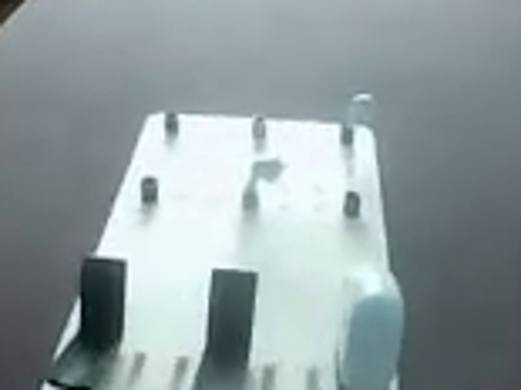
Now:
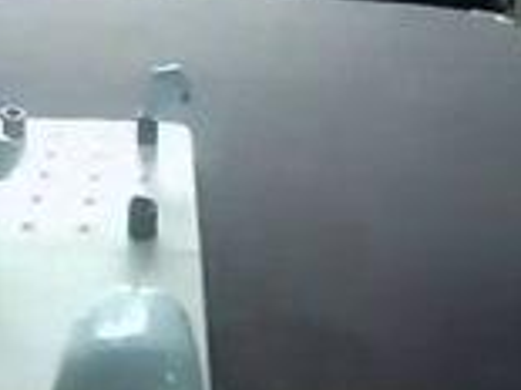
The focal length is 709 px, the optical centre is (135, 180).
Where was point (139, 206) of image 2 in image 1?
[350, 197]
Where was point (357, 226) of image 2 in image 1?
[478, 210]
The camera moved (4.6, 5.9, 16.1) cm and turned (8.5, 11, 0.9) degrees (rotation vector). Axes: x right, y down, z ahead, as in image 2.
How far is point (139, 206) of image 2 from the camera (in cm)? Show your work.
Same point in image 1: (350, 197)
Lens distortion: too large to triangulate
Depth ≈ 23.6 cm
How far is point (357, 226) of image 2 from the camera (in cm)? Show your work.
Same point in image 1: (478, 210)
Lens distortion: too large to triangulate
Depth ≈ 26.5 cm
